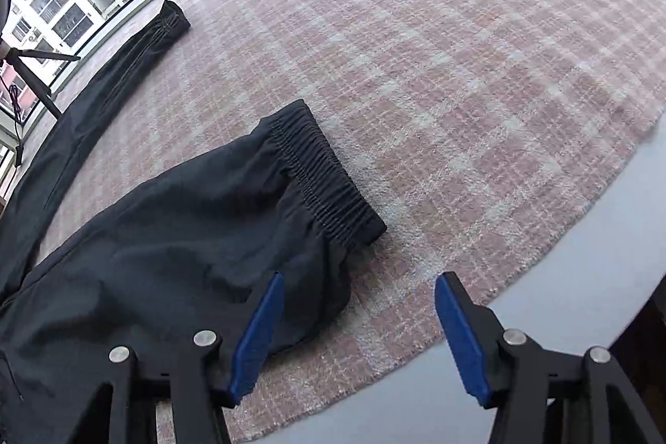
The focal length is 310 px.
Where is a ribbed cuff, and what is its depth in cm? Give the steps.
Pixel: (327, 181)
Edge pixels: (301, 191), (342, 165)
Size in pixels = sqrt((342 - 301)**2 + (191 - 165)**2) = 49 px
Real size ~ 2.8 cm
Distance from the camera = focal length * real size / size in pixels = 310 * 2.8 / 49 = 17.7 cm
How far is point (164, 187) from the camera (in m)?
0.203
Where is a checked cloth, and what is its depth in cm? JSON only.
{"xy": [459, 70], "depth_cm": 20.4}
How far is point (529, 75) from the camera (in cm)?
19.1
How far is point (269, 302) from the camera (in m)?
0.098
